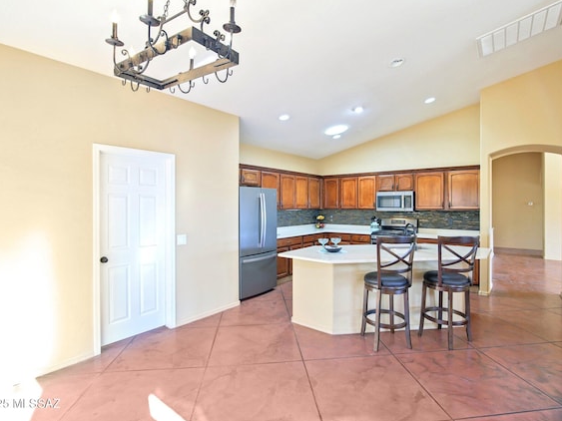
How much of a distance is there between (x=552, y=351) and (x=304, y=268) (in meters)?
2.70

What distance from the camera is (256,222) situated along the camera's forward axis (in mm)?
5008

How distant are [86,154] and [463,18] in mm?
3994

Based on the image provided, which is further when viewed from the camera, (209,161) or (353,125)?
(353,125)

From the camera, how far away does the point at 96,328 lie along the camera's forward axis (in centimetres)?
319

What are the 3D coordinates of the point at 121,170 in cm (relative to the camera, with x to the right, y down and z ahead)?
(-176, -45, 345)

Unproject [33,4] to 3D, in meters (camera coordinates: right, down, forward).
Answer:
(-1.75, -1.46, 2.23)

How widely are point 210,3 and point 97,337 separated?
3291mm

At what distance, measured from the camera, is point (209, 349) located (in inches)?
129

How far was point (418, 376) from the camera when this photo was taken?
2.65 m

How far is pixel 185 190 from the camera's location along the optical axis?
3.96 meters

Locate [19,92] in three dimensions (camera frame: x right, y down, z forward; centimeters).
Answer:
(-226, -102, 273)

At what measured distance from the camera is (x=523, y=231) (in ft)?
28.0

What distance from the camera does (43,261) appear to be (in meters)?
2.87

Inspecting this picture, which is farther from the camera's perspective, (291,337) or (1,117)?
(291,337)

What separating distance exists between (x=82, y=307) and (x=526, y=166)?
10.7 meters

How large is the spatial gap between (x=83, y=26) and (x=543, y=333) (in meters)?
5.55

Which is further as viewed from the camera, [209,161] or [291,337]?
[209,161]

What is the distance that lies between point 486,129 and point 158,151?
5.05m

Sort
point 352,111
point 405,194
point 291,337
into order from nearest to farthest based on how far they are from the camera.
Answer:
point 291,337, point 352,111, point 405,194

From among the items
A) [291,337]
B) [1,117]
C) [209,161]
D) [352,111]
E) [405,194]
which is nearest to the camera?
[1,117]

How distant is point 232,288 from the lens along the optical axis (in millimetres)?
4577

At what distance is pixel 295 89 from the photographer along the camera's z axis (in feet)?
13.0
